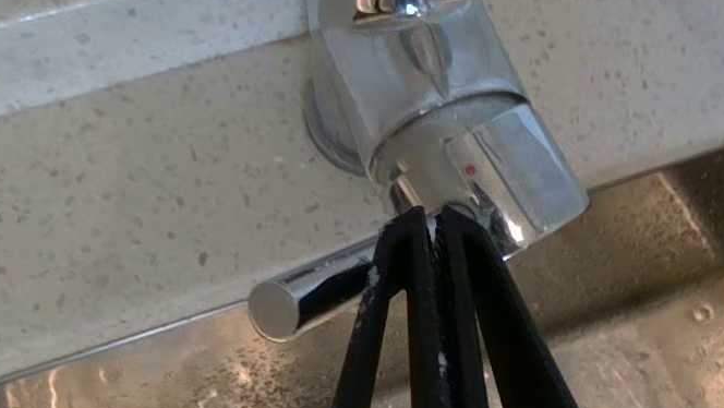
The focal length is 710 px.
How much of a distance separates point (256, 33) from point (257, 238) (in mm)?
82

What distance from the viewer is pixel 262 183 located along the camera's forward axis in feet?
0.921

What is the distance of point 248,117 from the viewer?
0.290 m

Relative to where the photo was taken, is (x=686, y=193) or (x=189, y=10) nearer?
(x=189, y=10)

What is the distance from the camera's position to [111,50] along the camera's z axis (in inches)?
10.56

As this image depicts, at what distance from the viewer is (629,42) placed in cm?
31.5

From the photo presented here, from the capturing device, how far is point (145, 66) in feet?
0.916

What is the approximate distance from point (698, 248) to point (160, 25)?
1.026 feet

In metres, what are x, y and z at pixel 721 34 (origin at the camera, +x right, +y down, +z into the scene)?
(0.159, -0.075, 0.318)

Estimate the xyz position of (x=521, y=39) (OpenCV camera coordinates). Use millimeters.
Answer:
(69, -70, 311)

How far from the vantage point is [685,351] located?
46.0 centimetres

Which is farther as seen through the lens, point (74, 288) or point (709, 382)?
point (709, 382)

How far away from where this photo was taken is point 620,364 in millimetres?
457

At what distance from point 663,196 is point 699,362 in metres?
0.193

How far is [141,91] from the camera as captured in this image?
29.1cm

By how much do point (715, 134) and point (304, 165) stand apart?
17.1 centimetres

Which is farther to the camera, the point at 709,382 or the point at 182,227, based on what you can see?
the point at 709,382

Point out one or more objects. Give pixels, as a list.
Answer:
- thin side lever (310, 297)
